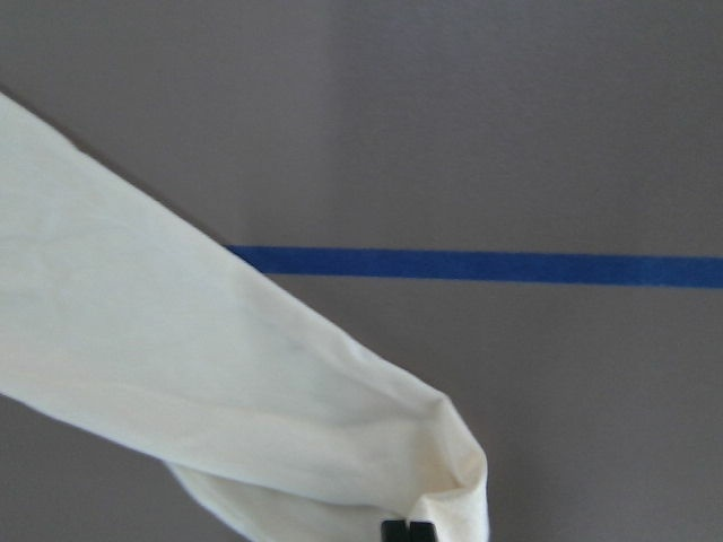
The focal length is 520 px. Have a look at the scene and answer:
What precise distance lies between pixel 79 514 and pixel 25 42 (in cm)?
18.9

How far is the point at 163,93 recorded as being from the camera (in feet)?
0.625

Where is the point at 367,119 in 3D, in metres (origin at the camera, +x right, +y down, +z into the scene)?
(0.002, -0.052, 0.179)

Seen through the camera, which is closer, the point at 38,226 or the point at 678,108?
the point at 678,108

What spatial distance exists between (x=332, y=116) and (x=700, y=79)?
0.117 m

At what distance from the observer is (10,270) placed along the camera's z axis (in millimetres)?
208

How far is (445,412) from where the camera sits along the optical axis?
17.9 centimetres

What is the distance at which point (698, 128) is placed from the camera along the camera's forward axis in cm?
16.2

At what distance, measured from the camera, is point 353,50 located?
0.178 m

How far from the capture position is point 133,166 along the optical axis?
7.70 inches

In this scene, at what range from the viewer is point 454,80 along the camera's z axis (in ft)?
0.568

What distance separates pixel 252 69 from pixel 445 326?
0.113 metres

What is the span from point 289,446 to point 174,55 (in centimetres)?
14.7

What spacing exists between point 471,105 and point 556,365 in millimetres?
92

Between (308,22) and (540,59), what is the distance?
3.09 inches

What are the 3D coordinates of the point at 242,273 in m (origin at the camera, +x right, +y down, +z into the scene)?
(-0.043, 0.002, 0.188)

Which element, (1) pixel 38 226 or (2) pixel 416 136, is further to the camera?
(1) pixel 38 226

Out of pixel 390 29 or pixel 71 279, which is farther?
pixel 71 279

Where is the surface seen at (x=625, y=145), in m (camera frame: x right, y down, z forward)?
(0.084, -0.040, 0.166)

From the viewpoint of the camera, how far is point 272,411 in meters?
0.191

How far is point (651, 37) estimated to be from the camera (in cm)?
16.2
